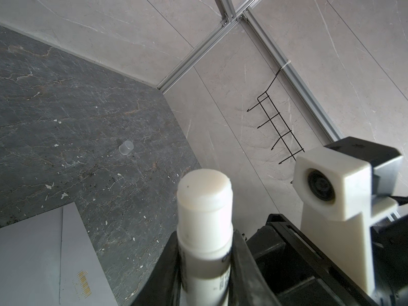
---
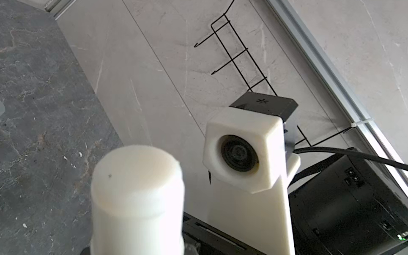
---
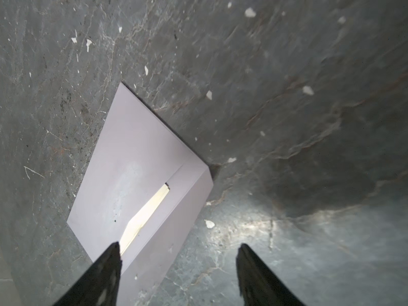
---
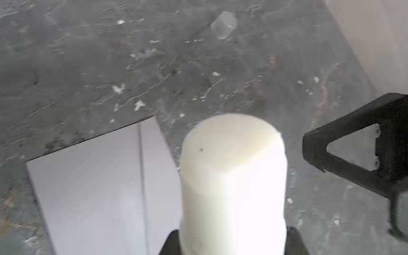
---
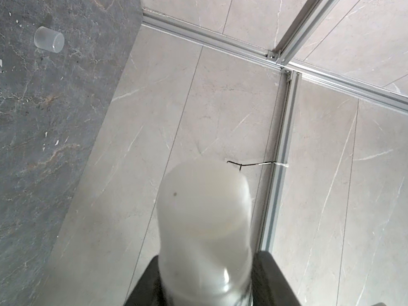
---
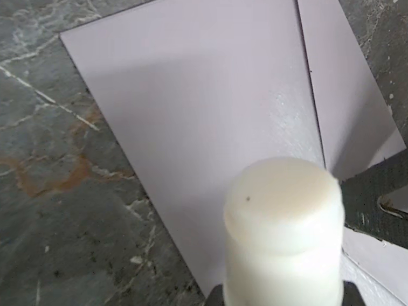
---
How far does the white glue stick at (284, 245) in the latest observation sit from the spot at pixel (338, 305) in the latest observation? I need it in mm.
Approximately 22 mm.
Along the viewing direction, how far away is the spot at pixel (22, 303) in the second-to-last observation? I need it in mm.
The camera is 576 mm from the spot at pixel (22, 303) in the second-to-last observation.
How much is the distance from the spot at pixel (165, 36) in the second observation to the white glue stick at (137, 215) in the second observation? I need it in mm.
Looks like 707 mm.
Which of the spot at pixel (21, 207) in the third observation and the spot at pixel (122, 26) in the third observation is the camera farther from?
It's the spot at pixel (21, 207) in the third observation.
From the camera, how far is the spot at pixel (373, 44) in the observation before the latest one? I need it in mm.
I'd estimate 637 mm.
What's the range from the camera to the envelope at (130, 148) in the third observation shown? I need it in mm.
The depth is 160 mm.
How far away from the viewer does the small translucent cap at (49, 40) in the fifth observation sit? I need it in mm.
Looks like 340 mm.
